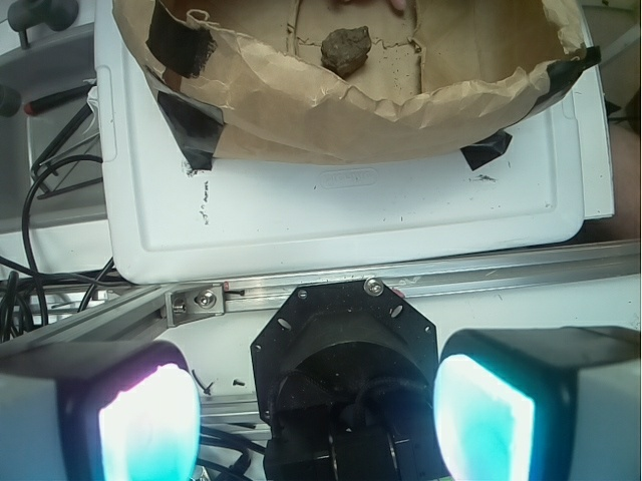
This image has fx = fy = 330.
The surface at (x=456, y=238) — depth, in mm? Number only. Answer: 281
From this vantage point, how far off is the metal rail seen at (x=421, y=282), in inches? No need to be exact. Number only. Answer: 11
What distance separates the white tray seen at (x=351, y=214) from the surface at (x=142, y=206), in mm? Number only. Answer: 188
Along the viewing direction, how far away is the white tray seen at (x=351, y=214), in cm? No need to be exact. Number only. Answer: 29
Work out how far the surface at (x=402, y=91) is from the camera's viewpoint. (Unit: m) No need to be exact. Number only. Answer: 0.28
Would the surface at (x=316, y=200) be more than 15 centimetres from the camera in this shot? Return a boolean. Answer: True
